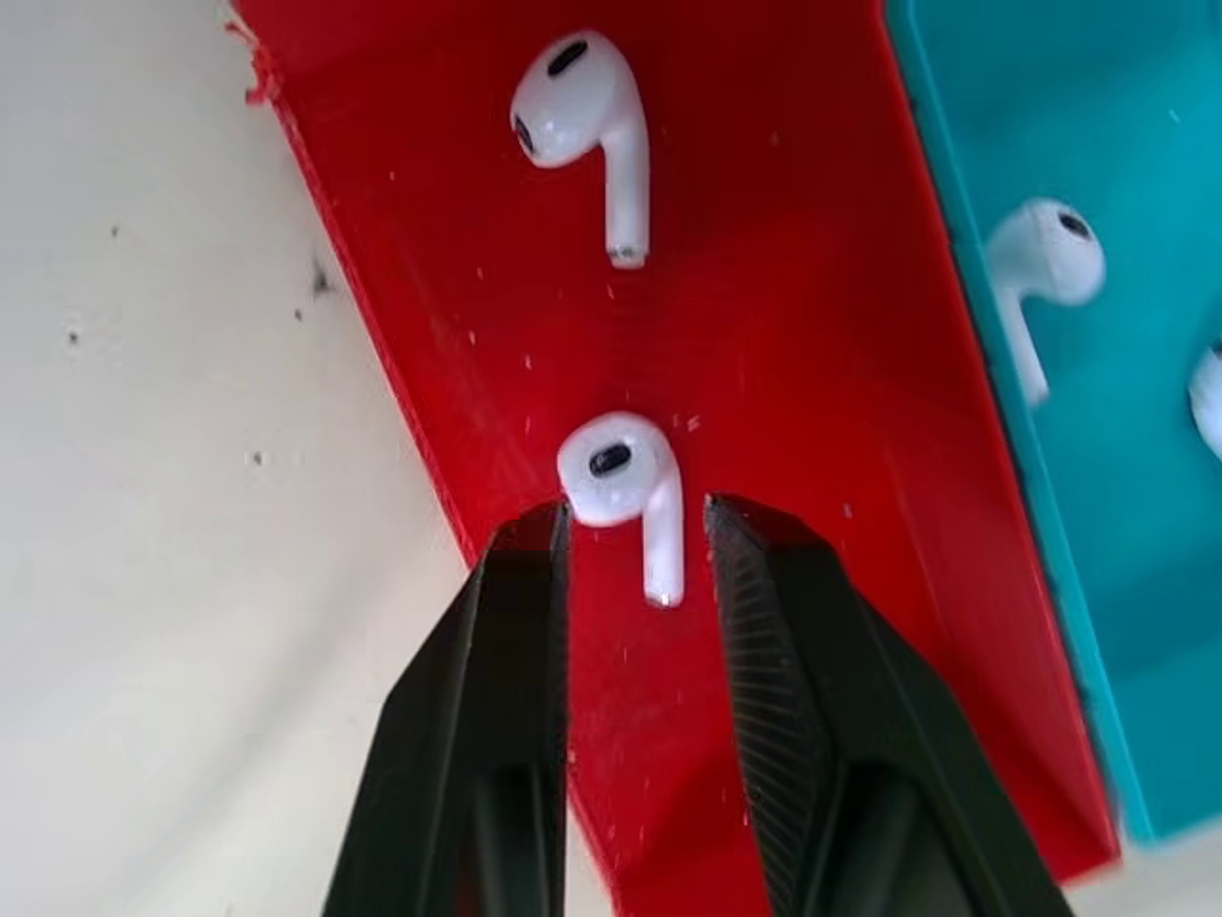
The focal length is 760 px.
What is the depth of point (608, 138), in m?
0.121
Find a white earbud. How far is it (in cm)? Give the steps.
Location: (617, 467)
Opposite edges: (596, 421), (676, 604)
Size in the image = √((676 - 596)² + (604 - 421)²) = 200 px
True size ≈ 3.6 cm
Distance = focal length · true size / size in the image = 760 · 3.6 / 200 = 13.7 cm
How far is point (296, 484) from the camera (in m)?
0.128
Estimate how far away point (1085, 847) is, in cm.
12.5
